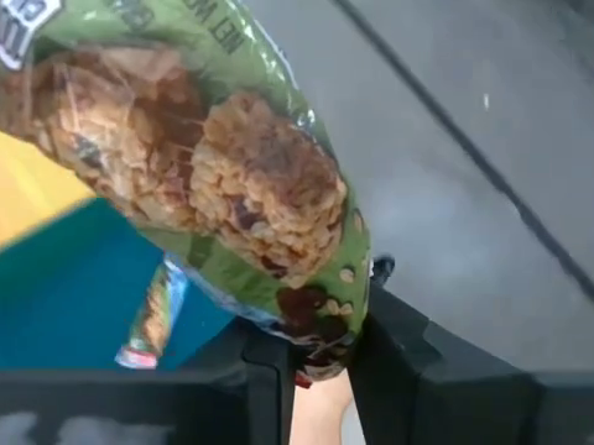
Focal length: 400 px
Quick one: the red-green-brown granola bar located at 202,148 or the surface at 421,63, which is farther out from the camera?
The surface at 421,63

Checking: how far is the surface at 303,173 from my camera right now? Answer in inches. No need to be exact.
3 inches

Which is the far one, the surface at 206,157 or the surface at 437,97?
The surface at 437,97

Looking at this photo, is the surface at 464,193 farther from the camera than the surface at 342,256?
Yes

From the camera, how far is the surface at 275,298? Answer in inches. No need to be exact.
3 inches

